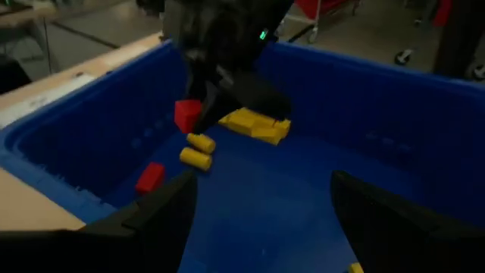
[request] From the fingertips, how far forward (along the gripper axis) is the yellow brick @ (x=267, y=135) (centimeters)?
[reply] 42.6 cm.
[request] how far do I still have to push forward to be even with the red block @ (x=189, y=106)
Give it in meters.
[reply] 0.204 m.
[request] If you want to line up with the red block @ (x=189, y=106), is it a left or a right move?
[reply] Left.
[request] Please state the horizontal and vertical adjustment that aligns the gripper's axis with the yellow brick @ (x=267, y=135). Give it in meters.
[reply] Right by 0.040 m and down by 0.127 m.
